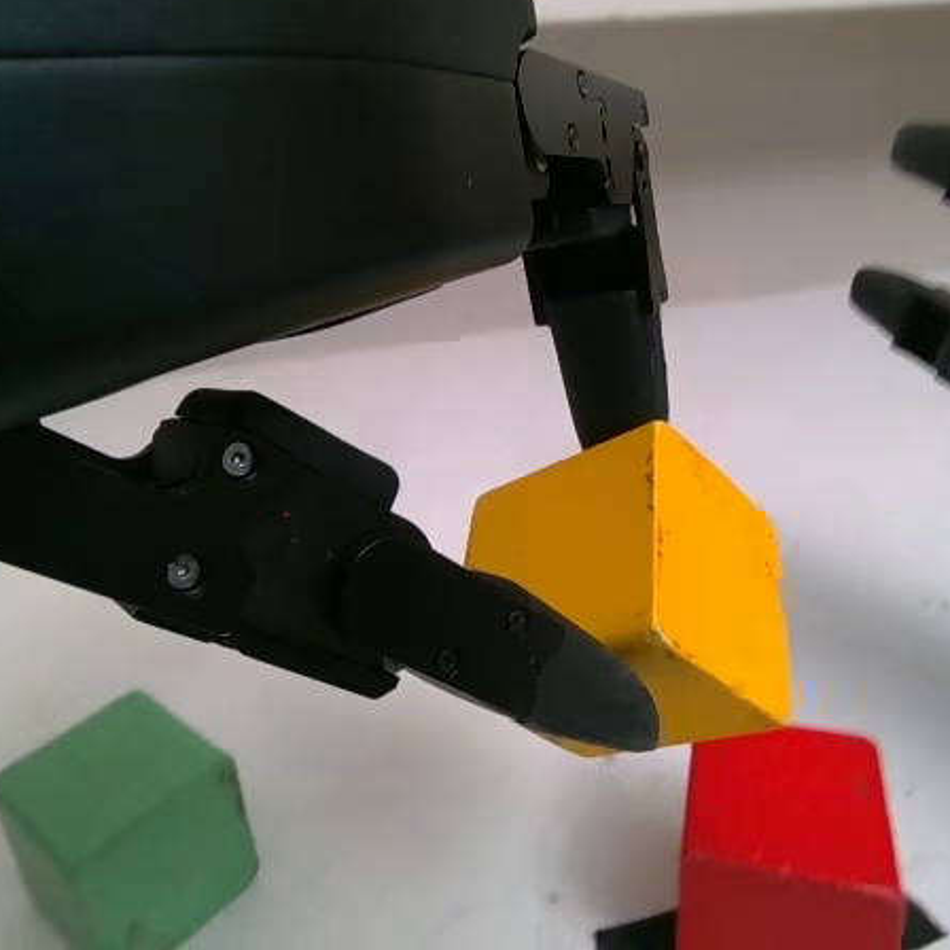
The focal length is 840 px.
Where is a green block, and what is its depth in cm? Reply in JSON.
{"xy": [126, 821], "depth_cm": 19.2}
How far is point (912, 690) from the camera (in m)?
0.272
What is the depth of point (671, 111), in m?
0.515
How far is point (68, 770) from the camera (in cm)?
20.6
